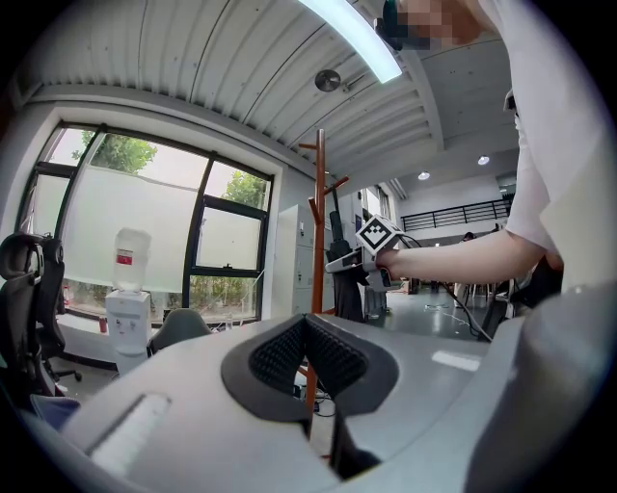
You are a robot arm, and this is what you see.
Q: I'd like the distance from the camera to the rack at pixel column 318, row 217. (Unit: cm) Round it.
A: 43 cm
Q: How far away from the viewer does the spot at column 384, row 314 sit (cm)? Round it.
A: 252 cm
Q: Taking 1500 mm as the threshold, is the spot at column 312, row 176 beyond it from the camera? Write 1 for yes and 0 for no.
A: 1
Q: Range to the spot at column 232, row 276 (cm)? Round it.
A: 168 cm
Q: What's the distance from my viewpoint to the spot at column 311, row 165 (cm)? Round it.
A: 232 cm
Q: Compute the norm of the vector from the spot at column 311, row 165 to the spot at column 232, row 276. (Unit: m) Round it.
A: 2.14 m
